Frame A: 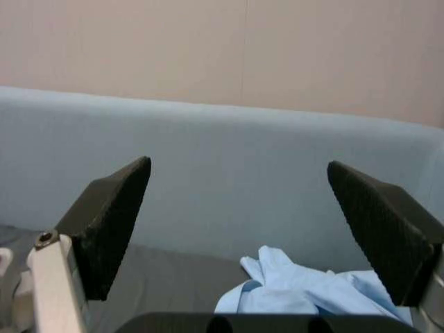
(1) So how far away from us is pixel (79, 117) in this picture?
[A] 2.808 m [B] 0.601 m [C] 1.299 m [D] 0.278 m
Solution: B
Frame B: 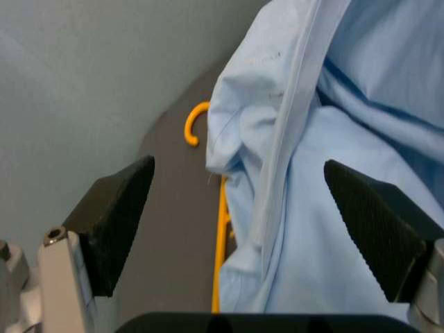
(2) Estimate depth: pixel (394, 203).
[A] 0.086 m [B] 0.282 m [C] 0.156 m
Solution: A
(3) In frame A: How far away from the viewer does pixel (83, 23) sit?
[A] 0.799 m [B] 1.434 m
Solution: A
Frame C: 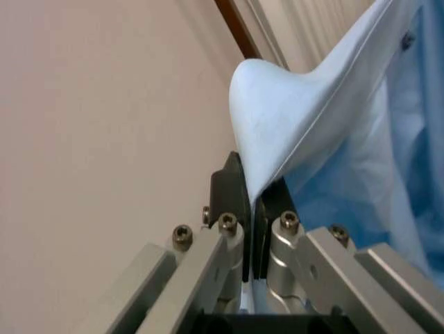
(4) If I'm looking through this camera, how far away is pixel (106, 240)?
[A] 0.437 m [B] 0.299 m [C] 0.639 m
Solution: A
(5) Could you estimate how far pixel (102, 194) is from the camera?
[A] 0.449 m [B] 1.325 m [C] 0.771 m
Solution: A
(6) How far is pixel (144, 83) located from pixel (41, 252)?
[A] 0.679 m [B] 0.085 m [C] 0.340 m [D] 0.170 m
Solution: C
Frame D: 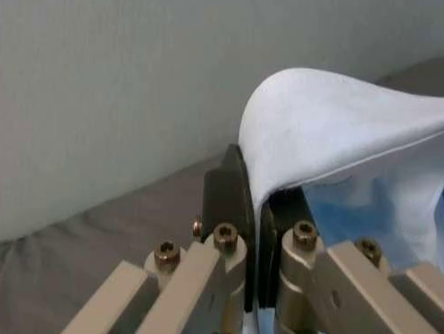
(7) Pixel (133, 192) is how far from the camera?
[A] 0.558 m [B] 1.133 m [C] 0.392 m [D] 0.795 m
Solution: A
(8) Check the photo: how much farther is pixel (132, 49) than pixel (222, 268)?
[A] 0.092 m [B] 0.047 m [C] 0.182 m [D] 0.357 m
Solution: D
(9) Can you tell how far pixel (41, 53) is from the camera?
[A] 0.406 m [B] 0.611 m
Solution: A
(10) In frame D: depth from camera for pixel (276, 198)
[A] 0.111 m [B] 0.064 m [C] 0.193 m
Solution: A
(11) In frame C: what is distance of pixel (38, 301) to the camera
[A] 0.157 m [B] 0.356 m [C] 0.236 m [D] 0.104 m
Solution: B
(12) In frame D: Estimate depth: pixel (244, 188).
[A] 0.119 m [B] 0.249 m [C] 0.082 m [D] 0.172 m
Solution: A
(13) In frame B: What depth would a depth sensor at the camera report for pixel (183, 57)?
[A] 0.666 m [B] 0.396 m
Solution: B
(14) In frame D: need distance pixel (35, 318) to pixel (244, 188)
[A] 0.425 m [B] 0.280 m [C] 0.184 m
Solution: A
